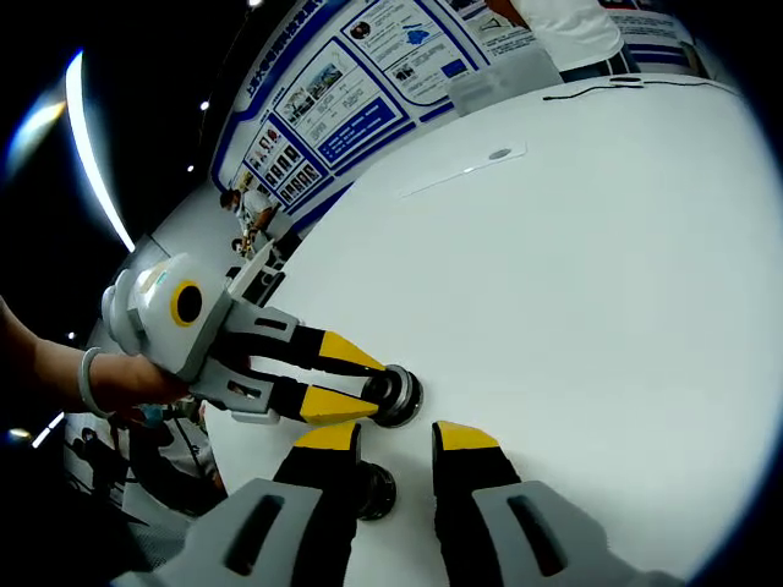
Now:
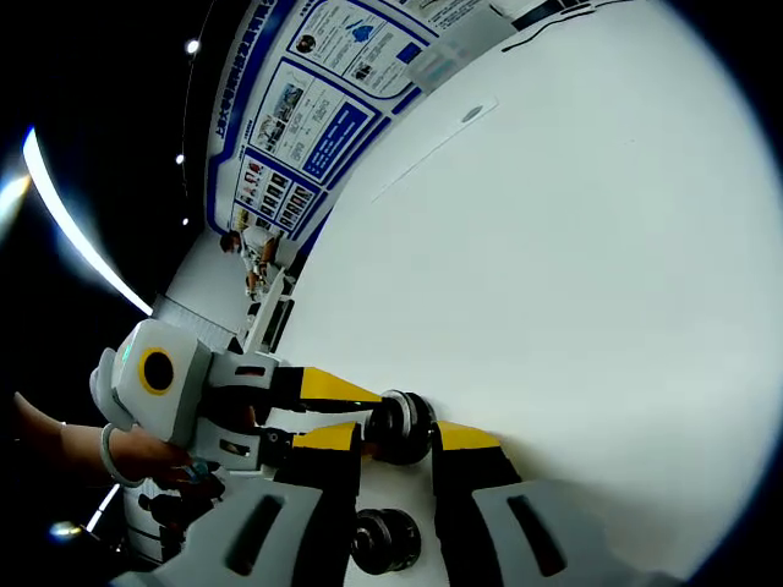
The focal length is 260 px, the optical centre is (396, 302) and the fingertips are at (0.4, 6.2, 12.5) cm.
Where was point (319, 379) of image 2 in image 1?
[338, 343]
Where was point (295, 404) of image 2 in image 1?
[306, 360]
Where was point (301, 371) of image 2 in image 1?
[322, 333]
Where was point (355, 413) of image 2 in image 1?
[357, 378]
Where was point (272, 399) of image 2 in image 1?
[286, 352]
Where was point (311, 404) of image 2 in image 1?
[325, 362]
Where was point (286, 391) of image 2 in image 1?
[304, 348]
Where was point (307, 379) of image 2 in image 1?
[327, 341]
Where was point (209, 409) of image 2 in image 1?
[219, 351]
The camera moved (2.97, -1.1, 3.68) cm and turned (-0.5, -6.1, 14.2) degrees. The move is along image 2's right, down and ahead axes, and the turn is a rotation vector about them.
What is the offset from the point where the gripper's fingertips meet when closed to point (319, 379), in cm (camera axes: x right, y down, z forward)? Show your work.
In image 1: (338, 343)
Lens distortion: small
With the camera's turn undone = (338, 343) rotated by (0.5, 6.1, -14.2) degrees = (378, 349)
Shift in x = 378 - 319 = 59 px
Pixels from centre = 378 - 396 = -18 px
Depth = (focal length * move right - pixels from centre * move ahead) / shift = (260 * 2.97 - (-18) * 3.68) / 59 = (772.2 - (-66.24)) / 59 = 838.44 / 59 = 14.2 cm
Right of the camera ≈ -4.5 cm
Down from the camera ≈ 4.5 cm
From the fingertips = (right, down, depth) - fingertips = (-4.5, 4.5, 14.2) - (0.4, 6.2, 12.5) = (-4.9, -1.7, 1.7) cm
Between the fingers? no
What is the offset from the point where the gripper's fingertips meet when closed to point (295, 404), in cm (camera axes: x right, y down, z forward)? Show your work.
In image 1: (306, 360)
Lens distortion: too large to triangulate
Depth by eye ≈ 13.6 cm
Right of the camera ≈ -5.9 cm
Down from the camera ≈ 6.0 cm
From the fingertips = (right, down, depth) - fingertips = (-5.9, 6.0, 13.6) - (0.4, 6.2, 12.5) = (-6.3, -0.2, 1.1) cm
Between the fingers? no
